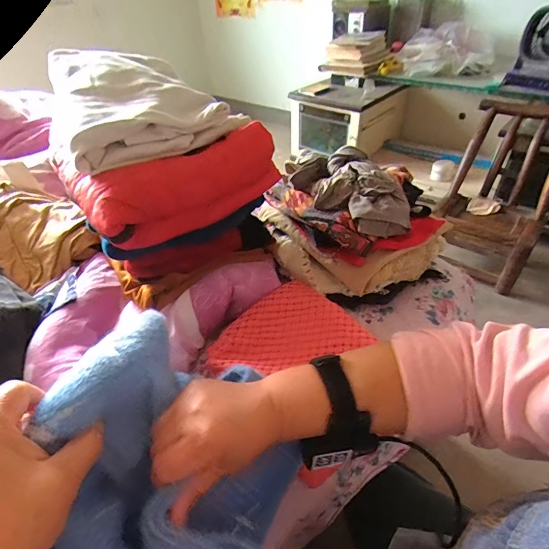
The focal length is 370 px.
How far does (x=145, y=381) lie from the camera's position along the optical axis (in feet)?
0.929

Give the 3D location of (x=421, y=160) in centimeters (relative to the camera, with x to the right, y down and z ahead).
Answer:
(77.3, -59.1, 197.4)

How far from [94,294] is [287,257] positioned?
0.297 m

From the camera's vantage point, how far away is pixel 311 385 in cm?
29.3

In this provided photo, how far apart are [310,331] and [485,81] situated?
1.446 m

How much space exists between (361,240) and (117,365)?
1.155ft

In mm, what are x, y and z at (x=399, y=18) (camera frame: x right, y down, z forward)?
(610, -1235, 1895)

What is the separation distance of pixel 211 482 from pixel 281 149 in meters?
2.312

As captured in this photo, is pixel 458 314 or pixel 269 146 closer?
pixel 269 146

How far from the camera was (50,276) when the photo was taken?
0.621 metres

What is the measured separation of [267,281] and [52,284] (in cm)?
34.6

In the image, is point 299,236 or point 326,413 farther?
point 299,236

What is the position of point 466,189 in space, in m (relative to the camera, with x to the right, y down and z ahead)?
(0.961, -0.417, 1.868)

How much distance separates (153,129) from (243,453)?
35.4 centimetres

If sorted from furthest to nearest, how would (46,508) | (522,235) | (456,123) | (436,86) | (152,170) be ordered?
(456,123)
(436,86)
(522,235)
(152,170)
(46,508)

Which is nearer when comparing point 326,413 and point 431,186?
point 326,413

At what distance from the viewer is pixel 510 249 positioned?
4.144ft

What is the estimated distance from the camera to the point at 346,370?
0.301m

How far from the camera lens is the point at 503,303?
4.262ft

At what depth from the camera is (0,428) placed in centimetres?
19.8

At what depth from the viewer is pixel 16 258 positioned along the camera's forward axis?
637mm

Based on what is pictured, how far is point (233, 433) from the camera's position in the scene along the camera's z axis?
10.01 inches

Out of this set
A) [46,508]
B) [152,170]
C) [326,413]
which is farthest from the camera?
[152,170]
